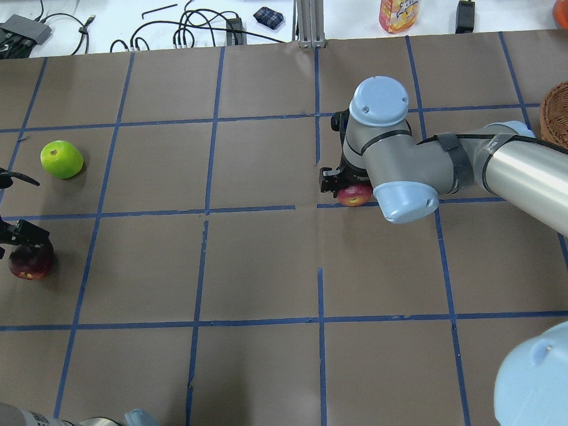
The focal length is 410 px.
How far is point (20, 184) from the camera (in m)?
0.946
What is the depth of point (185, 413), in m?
0.731
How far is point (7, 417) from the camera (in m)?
0.372
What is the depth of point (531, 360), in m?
0.217
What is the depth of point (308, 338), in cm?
77.2
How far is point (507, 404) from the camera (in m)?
0.245
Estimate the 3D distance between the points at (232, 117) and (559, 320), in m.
0.810
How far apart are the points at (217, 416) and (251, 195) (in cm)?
43.5
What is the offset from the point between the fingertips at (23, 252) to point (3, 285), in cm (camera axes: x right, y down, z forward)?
-6.0, 7.0, 2.7
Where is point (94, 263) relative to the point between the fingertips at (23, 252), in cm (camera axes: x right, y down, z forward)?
12.1, 2.6, 3.8
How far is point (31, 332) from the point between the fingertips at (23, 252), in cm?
15.7
